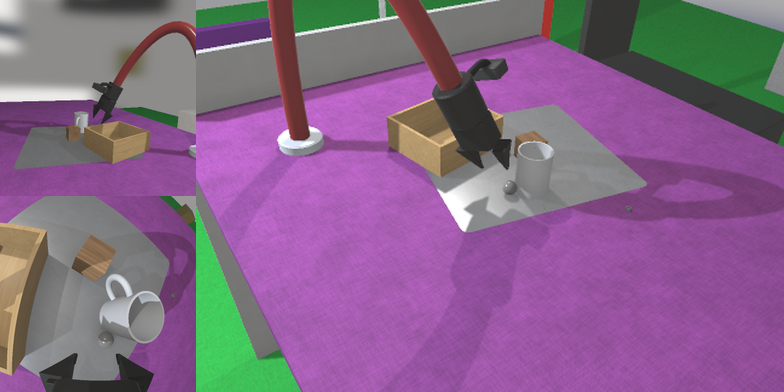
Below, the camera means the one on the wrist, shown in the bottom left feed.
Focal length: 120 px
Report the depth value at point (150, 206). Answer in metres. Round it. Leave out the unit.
0.33

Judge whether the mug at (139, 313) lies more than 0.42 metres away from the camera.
Nope.

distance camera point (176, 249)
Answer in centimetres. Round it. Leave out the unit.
34

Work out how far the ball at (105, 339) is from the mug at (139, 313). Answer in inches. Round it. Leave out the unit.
3

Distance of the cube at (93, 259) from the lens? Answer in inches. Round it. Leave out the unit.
7

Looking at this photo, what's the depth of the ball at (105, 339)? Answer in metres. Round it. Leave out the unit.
0.18

